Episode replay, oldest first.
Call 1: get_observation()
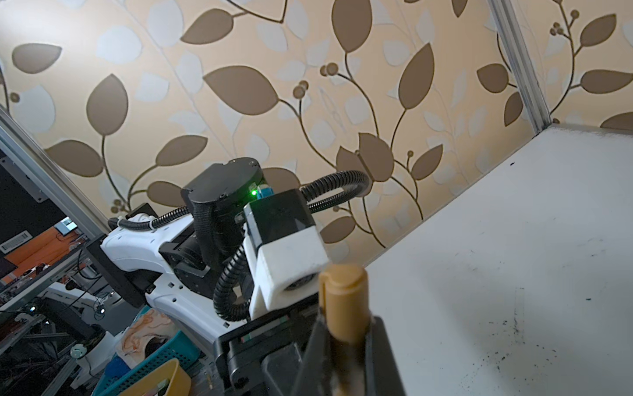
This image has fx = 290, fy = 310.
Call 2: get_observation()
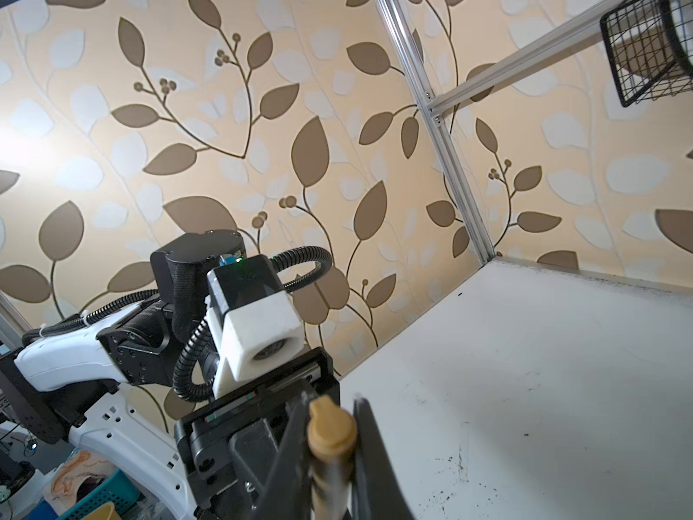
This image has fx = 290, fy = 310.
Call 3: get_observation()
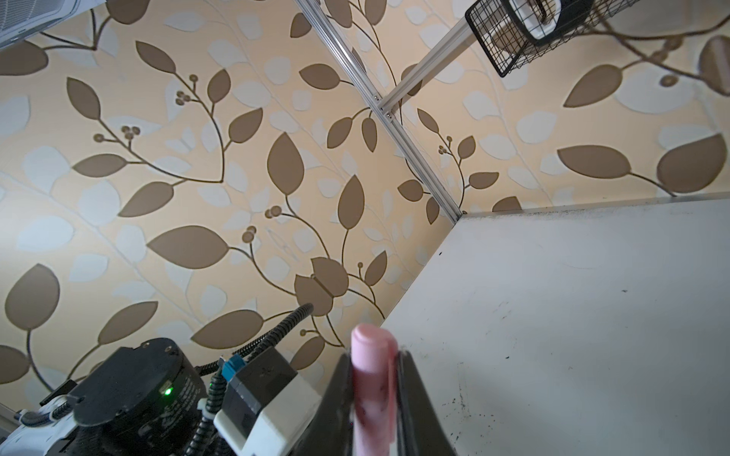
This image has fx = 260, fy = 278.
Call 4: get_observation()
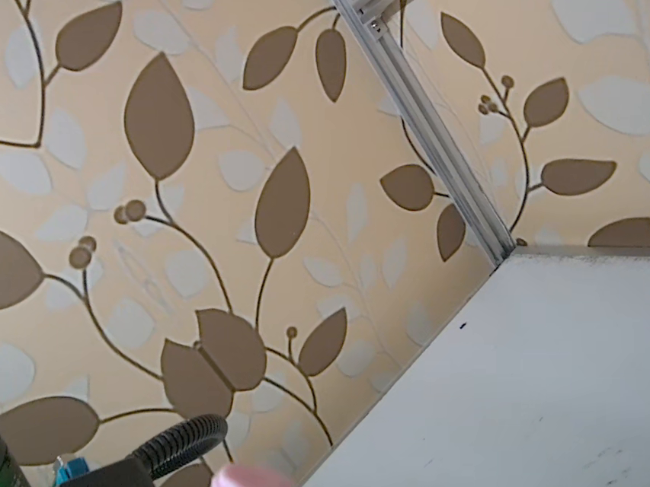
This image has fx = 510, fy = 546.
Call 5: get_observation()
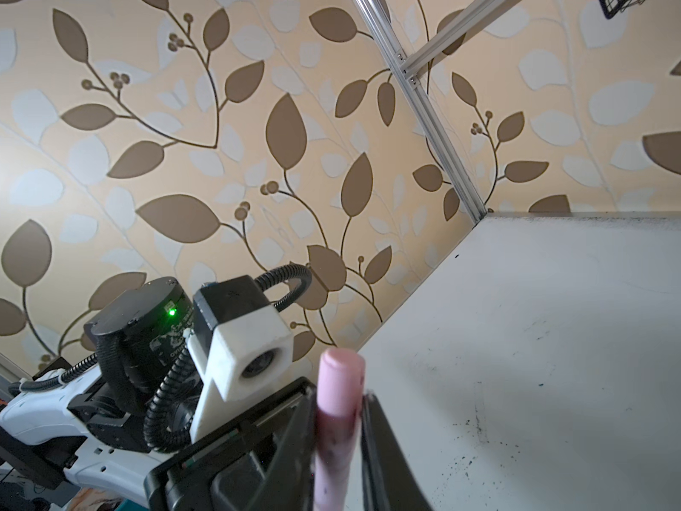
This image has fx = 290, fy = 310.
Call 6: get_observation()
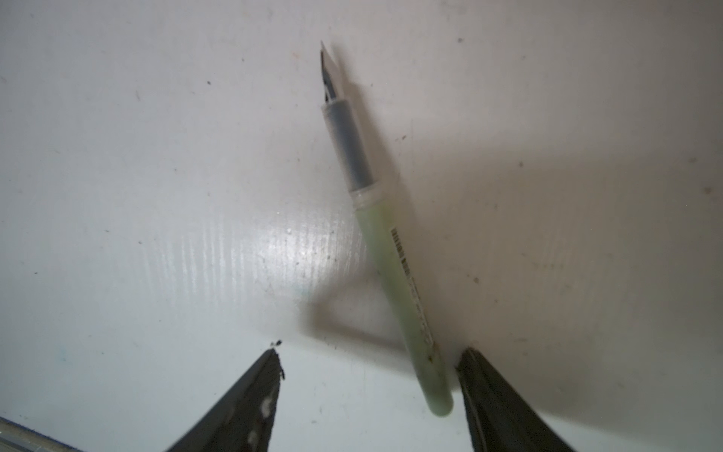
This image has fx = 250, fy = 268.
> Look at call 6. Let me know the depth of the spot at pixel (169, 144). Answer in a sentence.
I'd say 9.7 cm.
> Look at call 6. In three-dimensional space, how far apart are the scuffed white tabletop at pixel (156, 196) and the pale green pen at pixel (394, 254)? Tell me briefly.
Straight line: 10.0 cm.
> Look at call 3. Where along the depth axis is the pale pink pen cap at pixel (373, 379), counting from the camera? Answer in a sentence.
It's 8.3 cm away.
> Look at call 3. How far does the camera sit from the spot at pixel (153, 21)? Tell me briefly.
58.2 cm or so.
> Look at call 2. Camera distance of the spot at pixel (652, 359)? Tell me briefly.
About 43.3 cm from the camera.
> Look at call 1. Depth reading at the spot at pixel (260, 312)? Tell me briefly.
Somewhere near 19.8 cm.
